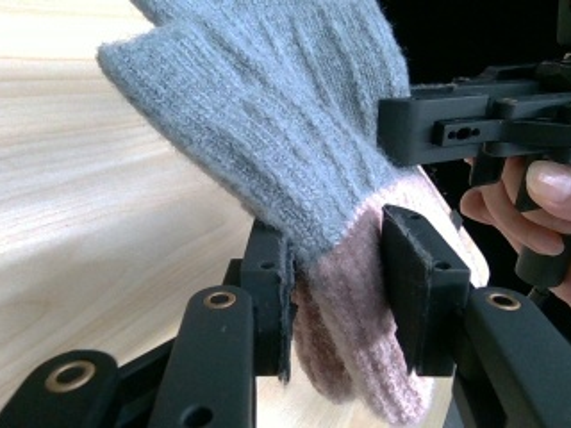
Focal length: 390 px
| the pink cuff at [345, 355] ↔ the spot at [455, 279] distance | 36 mm |
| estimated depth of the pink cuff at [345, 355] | 92 mm |
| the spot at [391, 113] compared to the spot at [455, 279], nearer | the spot at [455, 279] |
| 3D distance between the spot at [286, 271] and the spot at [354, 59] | 77 mm |
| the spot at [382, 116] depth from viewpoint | 132 mm |
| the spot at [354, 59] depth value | 123 mm |
